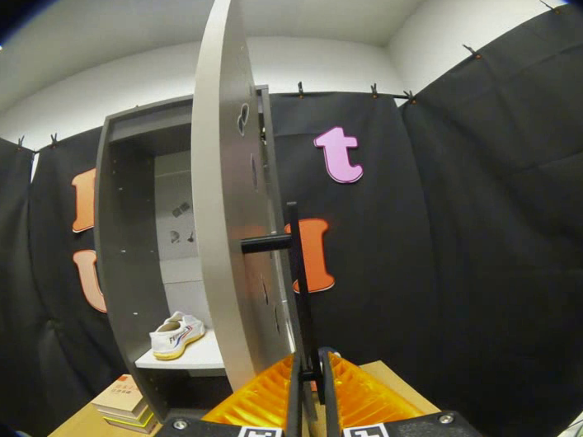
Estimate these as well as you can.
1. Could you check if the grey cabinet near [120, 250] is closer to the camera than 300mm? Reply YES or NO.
NO
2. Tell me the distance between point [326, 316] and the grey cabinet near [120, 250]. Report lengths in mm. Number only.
772
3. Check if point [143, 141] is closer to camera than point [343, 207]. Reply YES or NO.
YES
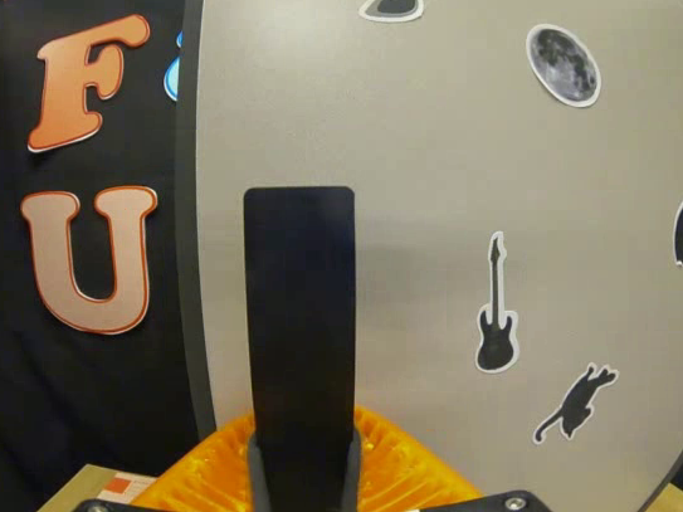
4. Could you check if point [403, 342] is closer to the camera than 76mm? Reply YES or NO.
NO
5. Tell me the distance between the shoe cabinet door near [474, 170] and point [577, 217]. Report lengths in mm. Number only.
57
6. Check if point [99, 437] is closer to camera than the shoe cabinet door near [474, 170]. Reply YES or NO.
NO
